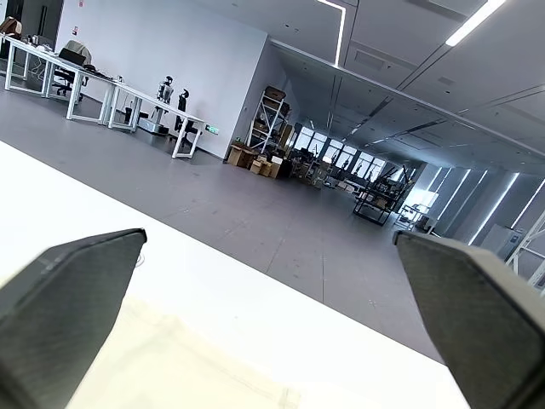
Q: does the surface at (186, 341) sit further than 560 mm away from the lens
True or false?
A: False
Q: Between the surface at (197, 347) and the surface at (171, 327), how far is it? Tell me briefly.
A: Estimated: 37 mm.
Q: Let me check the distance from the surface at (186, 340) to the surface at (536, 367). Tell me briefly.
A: Straight line: 288 mm.
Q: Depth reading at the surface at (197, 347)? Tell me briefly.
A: Roughly 272 mm from the viewpoint.
